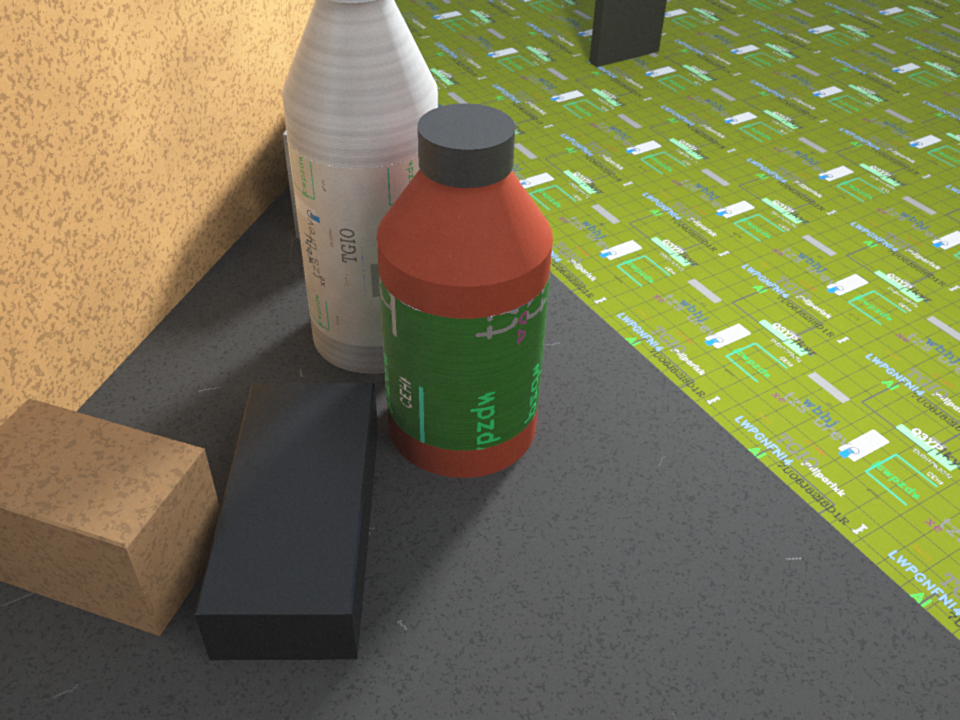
Of pixel (x=344, y=581) and pixel (x=595, y=219), the more distant from the viewpoint is pixel (x=595, y=219).
The box at (x=103, y=514) sits 268mm from the camera.
The bottle at (x=463, y=298) has a depth from the camera of 288mm.
From the bottle at (x=463, y=298) to the box at (x=103, y=514) it is 125mm.
Comparing how far pixel (x=300, y=23) and pixel (x=525, y=442) are from the camera, the nearer is pixel (x=525, y=442).
Depth comparison of pixel (x=128, y=338) and pixel (x=197, y=582): the farther is pixel (x=128, y=338).
Measured point to point, pixel (x=128, y=338) and pixel (x=595, y=219) are 1343mm apart.
From the look of it, pixel (x=446, y=619) is 298mm from the camera.
